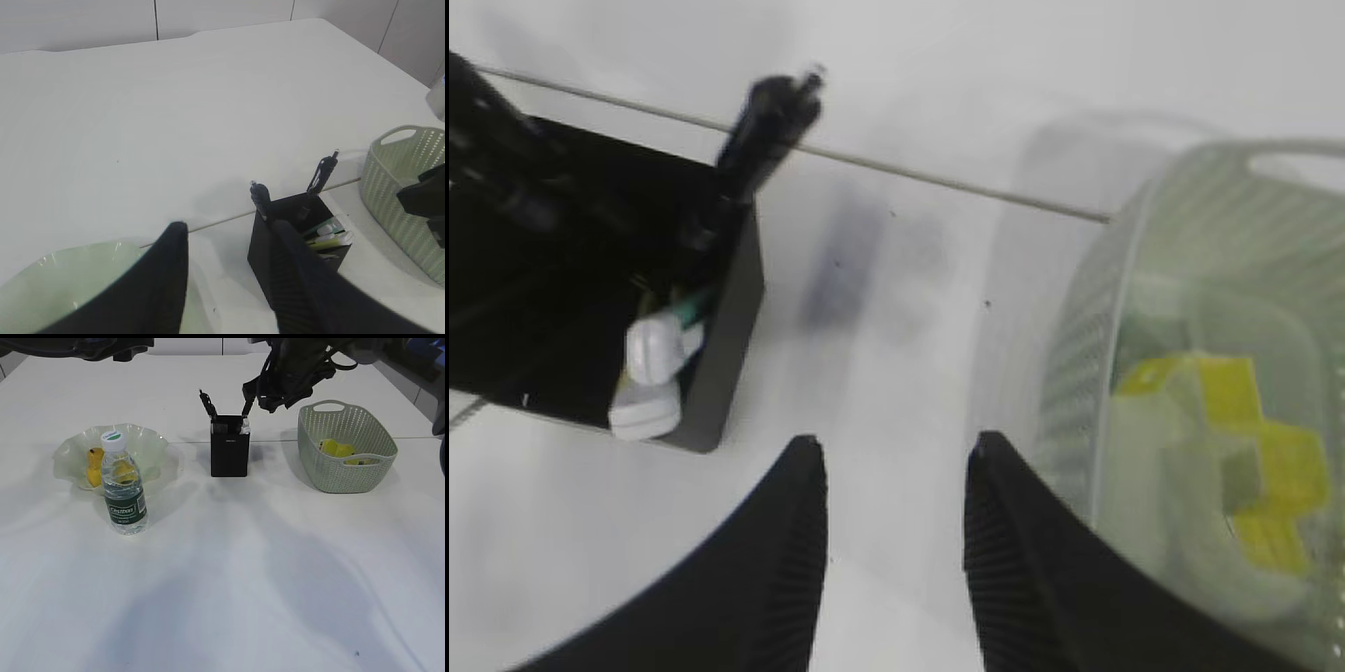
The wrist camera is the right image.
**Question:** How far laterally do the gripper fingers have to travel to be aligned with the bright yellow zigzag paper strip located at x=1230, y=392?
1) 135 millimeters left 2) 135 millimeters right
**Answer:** 2

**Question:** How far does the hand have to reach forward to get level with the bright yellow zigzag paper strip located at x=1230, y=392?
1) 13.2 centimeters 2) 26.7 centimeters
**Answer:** 1

